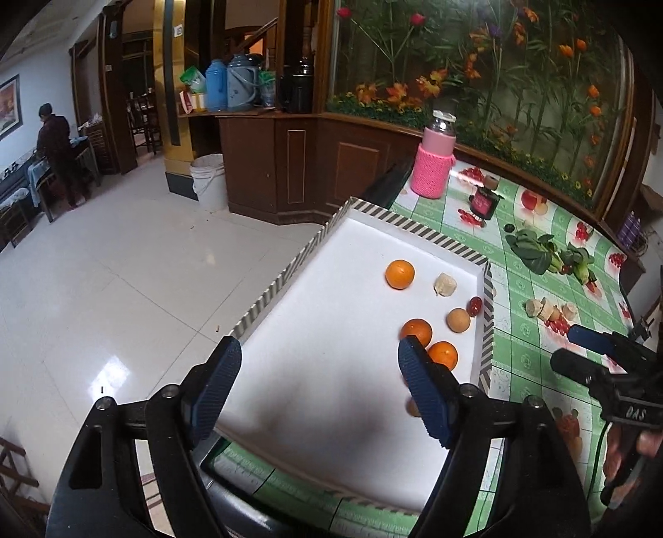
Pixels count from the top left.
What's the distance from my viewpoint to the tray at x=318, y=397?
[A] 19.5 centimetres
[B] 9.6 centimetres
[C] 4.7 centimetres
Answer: [A]
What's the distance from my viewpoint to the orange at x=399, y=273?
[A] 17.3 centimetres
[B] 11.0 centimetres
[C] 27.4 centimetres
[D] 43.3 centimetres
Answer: [C]
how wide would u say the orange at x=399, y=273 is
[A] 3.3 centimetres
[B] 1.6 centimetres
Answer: [A]
